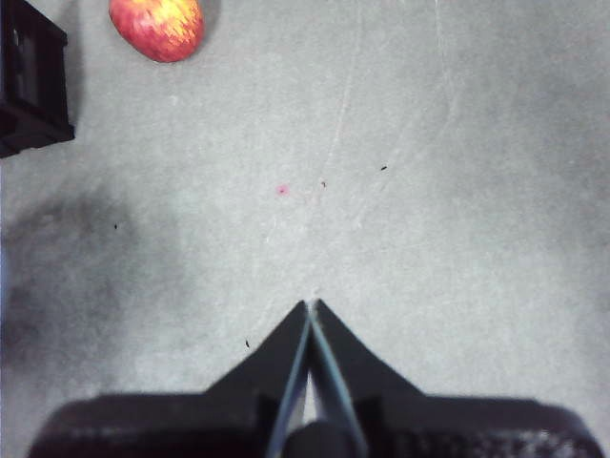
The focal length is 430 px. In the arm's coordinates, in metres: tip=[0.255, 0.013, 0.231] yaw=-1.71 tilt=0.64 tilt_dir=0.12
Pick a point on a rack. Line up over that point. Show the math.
Rack: pixel (29, 86)
Going straight down, the gripper lands at: (359, 325)
Gap right in the picture ≈ -0.279 m
Gap up in the picture ≈ 0.198 m
Picture right, in the arm's axes = (cos(yaw), sin(yaw)) = (cos(-1.71), sin(-1.71)) = (-0.139, -0.990)
Picture up, in the arm's axes = (-sin(yaw), cos(yaw)) = (0.990, -0.139)
Move = gap right × picture right + gap up × picture up = -0.279 × (-0.139, -0.990) + 0.198 × (0.990, -0.139) = (0.235, 0.249) m
Goal = tip + move = (0.255, 0.013) + (0.235, 0.249) = (0.490, 0.262) m
Length of the move = √(0.235² + 0.249²) = 0.342 m
Lined up to begin with (within 0.02 m)? 0.342 ≥ 0.02, so no
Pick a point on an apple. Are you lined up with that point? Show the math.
Apple: pixel (157, 27)
Going straight down, the gripper lands at: (359, 325)
Gap right in the picture ≈ -0.157 m
Gap up in the picture ≈ 0.235 m
Picture right, in the arm's axes = (cos(yaw), sin(yaw)) = (cos(-1.71), sin(-1.71)) = (-0.139, -0.990)
Picture up, in the arm's axes = (-sin(yaw), cos(yaw)) = (0.990, -0.139)
Move = gap right × picture right + gap up × picture up = -0.157 × (-0.139, -0.990) + 0.235 × (0.990, -0.139) = (0.254, 0.123) m
Goal = tip + move = (0.255, 0.013) + (0.254, 0.123) = (0.509, 0.136) m
Length of the move = √(0.254² + 0.123²) = 0.282 m
Lined up (within 0.02 m)? 0.282 ≥ 0.02, so no
